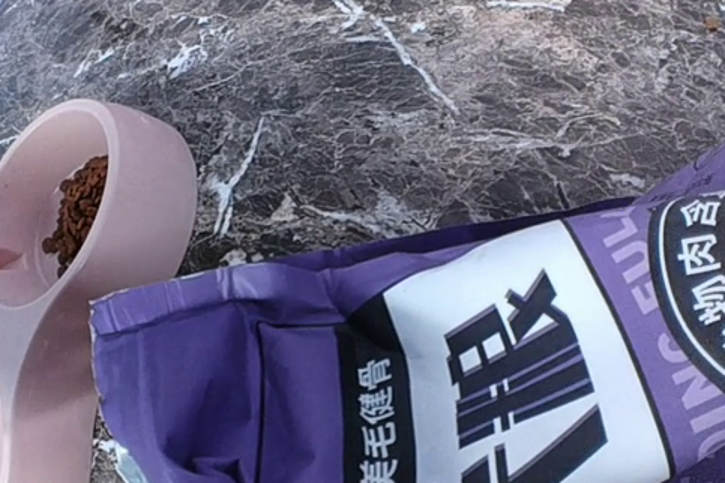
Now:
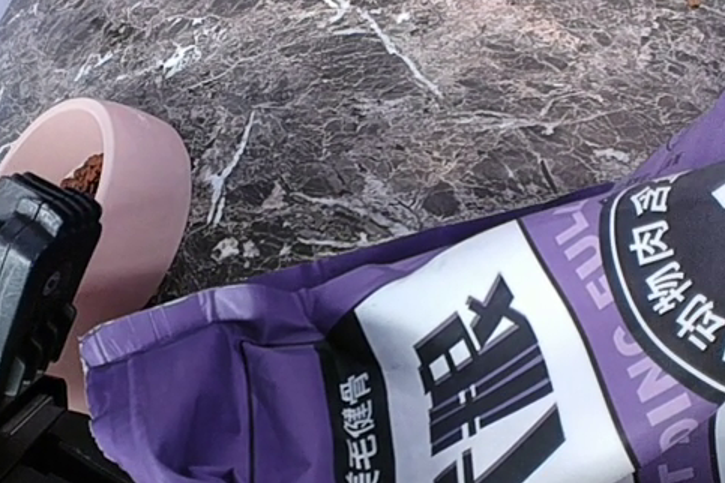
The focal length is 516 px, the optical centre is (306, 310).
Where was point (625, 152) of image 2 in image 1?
[640, 177]
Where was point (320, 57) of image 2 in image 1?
[332, 65]
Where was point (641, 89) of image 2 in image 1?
[658, 113]
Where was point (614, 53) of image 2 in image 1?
[632, 74]
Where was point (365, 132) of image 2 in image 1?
[379, 146]
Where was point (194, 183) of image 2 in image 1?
[200, 191]
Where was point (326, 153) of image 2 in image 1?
[338, 166]
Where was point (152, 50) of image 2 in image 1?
[155, 48]
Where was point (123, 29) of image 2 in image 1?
[125, 25]
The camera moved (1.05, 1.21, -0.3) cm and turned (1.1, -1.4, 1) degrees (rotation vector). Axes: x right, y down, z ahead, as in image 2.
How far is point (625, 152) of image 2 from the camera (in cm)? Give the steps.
Match in image 1: (640, 177)
Lens distortion: too large to triangulate
Depth by eye ≈ 18.6 cm
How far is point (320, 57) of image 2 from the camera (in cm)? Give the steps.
Match in image 1: (332, 65)
Lens distortion: too large to triangulate
Depth by eye ≈ 26.5 cm
